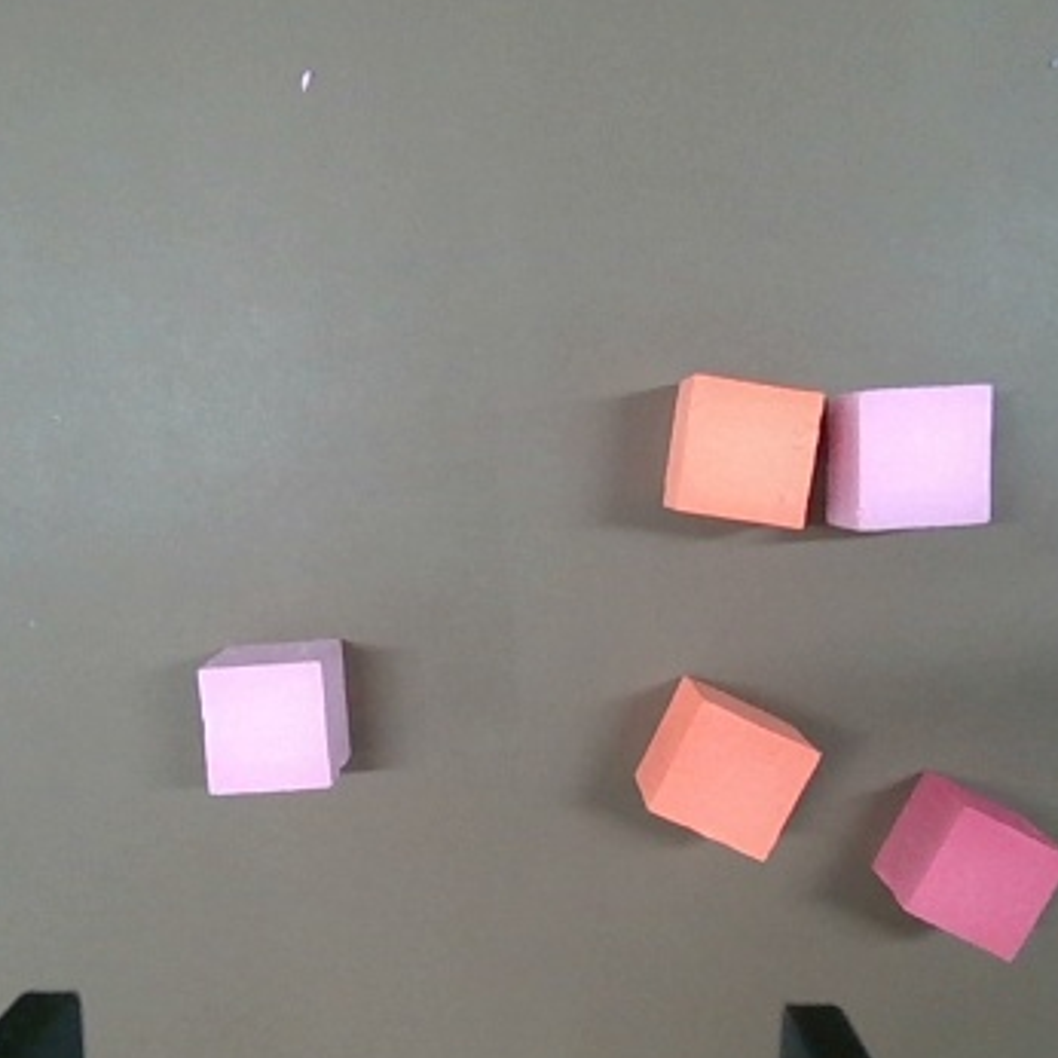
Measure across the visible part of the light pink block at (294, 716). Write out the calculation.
Physical size ~ 7.0 cm
Edge pixels: (202, 723), (348, 712)
Size in the image = sqrt((348 - 202)**2 + (723 - 712)**2) = 146 px
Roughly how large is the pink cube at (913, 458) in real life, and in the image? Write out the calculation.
Physical size ~ 7.0 cm
Edge pixels: (830, 458), (989, 458)
Size in the image = 989 - 830 = 159 px
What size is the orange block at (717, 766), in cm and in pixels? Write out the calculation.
Physical size ~ 7.5 cm
Edge pixels: (654, 735), (793, 805)
Size in the image = sqrt((793 - 654)**2 + (805 - 735)**2) = 156 px
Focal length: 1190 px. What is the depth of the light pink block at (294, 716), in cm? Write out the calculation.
Depth = focal length * physical size / size in the image = 1190 * 7.0 / 146 = 57.1 cm
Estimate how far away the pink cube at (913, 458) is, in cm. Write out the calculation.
Depth = focal length * physical size / size in the image = 1190 * 7.0 / 159 = 52.4 cm
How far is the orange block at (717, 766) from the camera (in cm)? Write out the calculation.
Depth = focal length * physical size / size in the image = 1190 * 7.5 / 156 = 57.2 cm
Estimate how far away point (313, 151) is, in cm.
58.0
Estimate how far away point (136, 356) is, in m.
0.595
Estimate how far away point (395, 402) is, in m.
0.597
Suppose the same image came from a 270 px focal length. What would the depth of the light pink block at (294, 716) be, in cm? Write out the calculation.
Depth = focal length * physical size / size in the image = 270 * 7.0 / 146 = 12.9 cm
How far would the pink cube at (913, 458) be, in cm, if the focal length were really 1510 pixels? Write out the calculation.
Depth = focal length * physical size / size in the image = 1510 * 7.0 / 159 = 66.5 cm
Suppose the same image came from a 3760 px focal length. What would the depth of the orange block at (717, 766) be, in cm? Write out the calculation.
Depth = focal length * physical size / size in the image = 3760 * 7.5 / 156 = 180.8 cm
